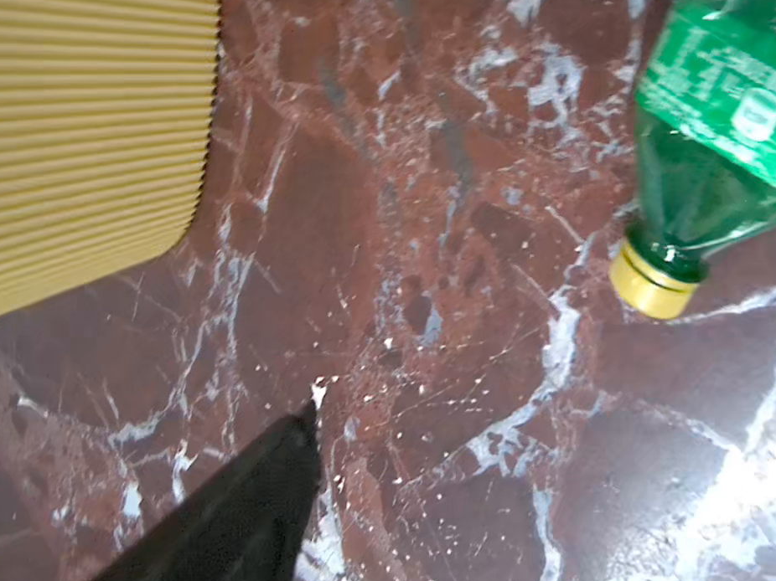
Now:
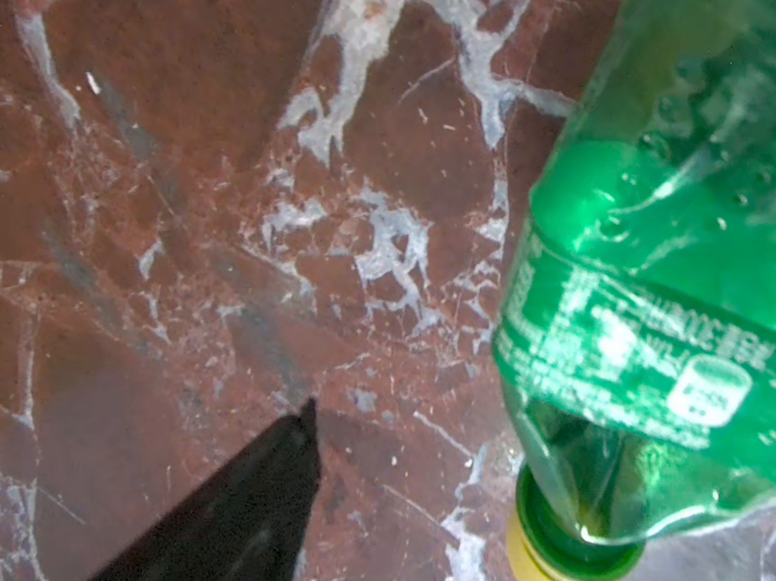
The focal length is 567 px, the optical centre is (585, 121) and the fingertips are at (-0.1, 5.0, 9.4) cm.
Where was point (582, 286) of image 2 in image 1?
[700, 41]
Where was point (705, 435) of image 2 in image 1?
[753, 149]
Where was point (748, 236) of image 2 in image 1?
out of view
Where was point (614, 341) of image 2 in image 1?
[708, 73]
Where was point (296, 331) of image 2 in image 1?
[476, 141]
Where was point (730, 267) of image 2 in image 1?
out of view
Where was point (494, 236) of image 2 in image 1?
[625, 77]
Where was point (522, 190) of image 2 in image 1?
[650, 44]
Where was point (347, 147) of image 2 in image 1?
[539, 13]
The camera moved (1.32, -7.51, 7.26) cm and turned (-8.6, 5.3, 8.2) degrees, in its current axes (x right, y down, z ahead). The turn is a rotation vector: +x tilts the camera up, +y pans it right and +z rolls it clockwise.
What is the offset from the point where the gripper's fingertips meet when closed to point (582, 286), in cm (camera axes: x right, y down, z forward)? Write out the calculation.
Match in image 1: (700, 41)
Lens distortion: small
With the camera's turn undone = (700, 41) rotated by (8.6, -5.3, -8.2) degrees = (630, -59)
Shift in y = -59 - 286 = -345 px
Pixels from centre = -59 - 121 = -180 px
Depth = (focal length × move down - pixels from centre × move ahead) / shift = (567 × (-7.51) - (-180) × 7.26) / (-345) = (-4258.17 - (-1306.8)) / (-345) = -2951.37 / (-345) = 8.6 cm
Right of the camera ≈ -0.1 cm
Down from the camera ≈ 2.3 cm
From the fingertips = (right, down, depth) - fingertips = (-0.1, 2.3, 8.6) - (-0.1, 5.0, 9.4) = (0.0, -2.7, -0.8) cm
Between the fingers? no
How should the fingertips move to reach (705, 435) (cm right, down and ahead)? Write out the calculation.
Match in image 1: (753, 149)
Lens distortion: small
With the camera's turn undone = (753, 149) rotated by (8.6, -5.3, -8.2) degrees = (695, 44)
Shift in y = 44 - 435 = -391 px
Pixels from centre = 44 - 121 = -77 px
Depth = (focal length × move down - pixels from centre × move ahead) / shift = (567 × (-7.51) - (-77) × 7.26) / (-391) = (-4258.17 - (-559.02)) / (-391) = -3699.15 / (-391) = 9.5 cm
Right of the camera ≈ 2.0 cm
Down from the camera ≈ 4.9 cm
From the fingertips = (right, down, depth) - fingertips = (2.0, 4.9, 9.5) - (-0.1, 5.0, 9.4) = (2.1, -0.1, 0.1) cm
Between the fingers? maybe
